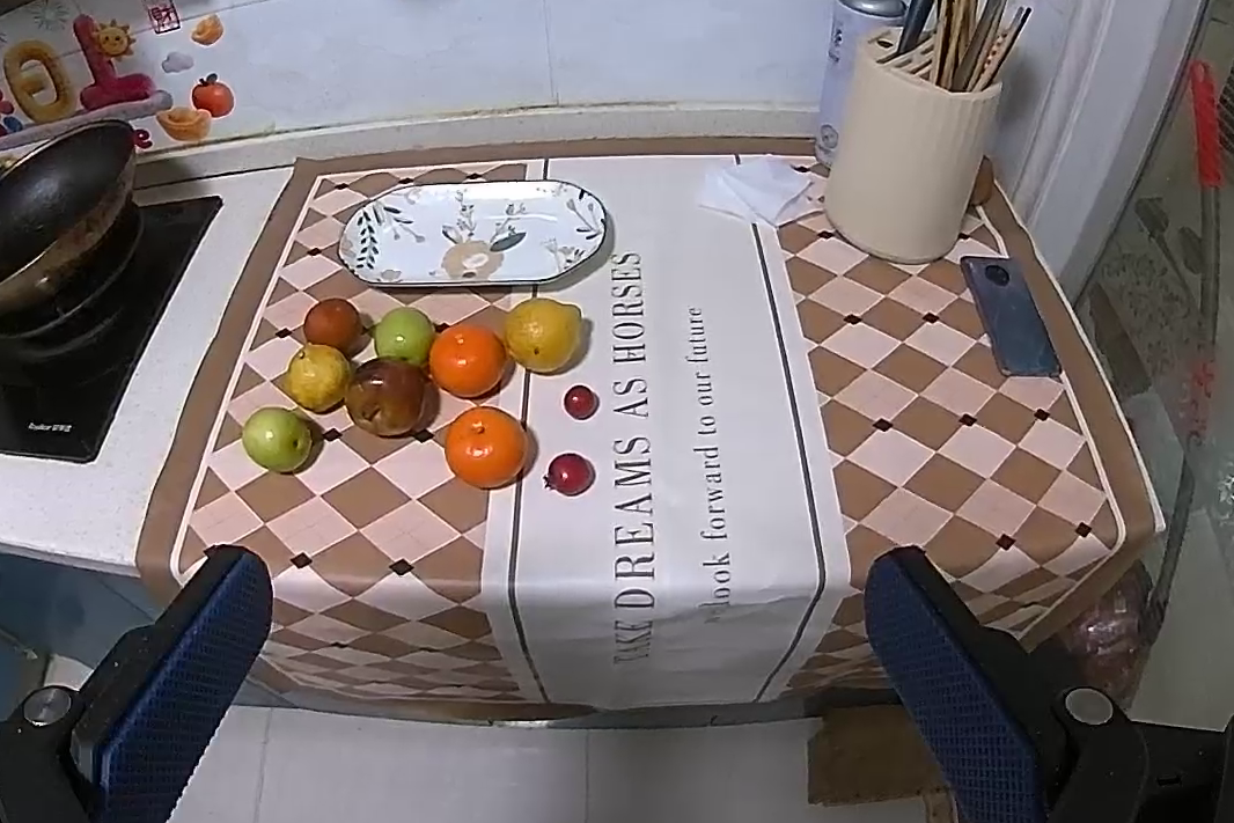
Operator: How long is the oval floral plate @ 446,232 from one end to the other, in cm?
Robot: It's 28.3 cm long.
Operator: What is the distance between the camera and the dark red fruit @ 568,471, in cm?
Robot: The depth is 54.0 cm.
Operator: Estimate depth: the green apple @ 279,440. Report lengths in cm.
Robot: 55.4 cm or so.
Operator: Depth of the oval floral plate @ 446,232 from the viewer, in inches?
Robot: Estimated at 29.8 in.
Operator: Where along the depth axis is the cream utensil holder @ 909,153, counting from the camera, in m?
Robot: It's about 0.601 m away.
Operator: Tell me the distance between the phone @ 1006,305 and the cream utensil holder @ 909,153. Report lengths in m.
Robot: Just about 0.192 m.
